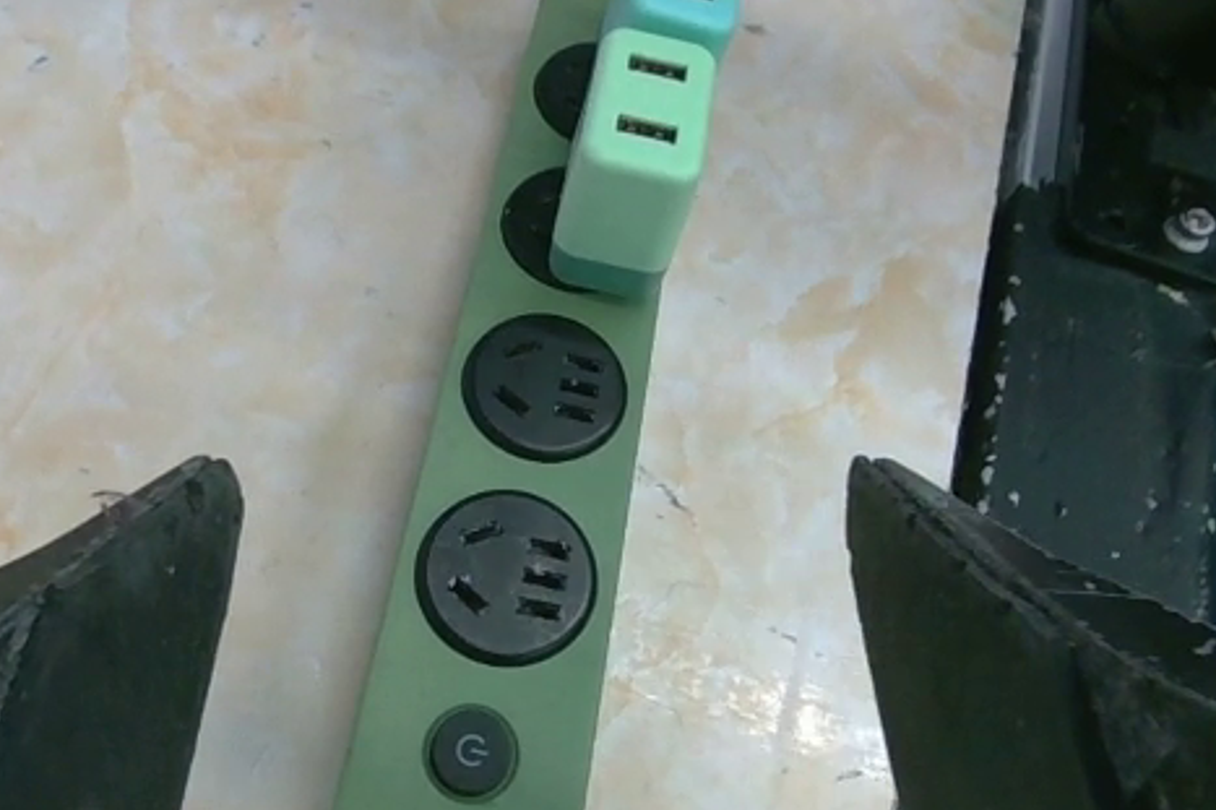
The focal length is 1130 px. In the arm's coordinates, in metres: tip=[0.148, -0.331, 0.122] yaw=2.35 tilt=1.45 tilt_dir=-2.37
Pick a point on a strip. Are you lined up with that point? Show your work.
Strip: at (524, 576)
Where the gripper would land if it went straight down: (498, 669)
Gap right in the picture ≈ 0.005 m
Gap up in the picture ≈ 0.019 m
Picture right, in the arm's axes = (cos(yaw), sin(yaw)) = (cos(2.35), sin(2.35)) = (-0.703, 0.711)
Picture up, in the arm's axes = (-sin(yaw), cos(yaw)) = (-0.711, -0.703)
Move = gap right × picture right + gap up × picture up = 0.005 × (-0.703, 0.711) + 0.019 × (-0.711, -0.703) = (-0.017, -0.010) m
Goal = tip + move = (0.148, -0.331) + (-0.017, -0.010) = (0.131, -0.341) m
Distance to move = √((-0.017)² + (-0.010)²) = 0.01972 m
Lined up (within 0.02 m)? 0.01972 < 0.02, so yes
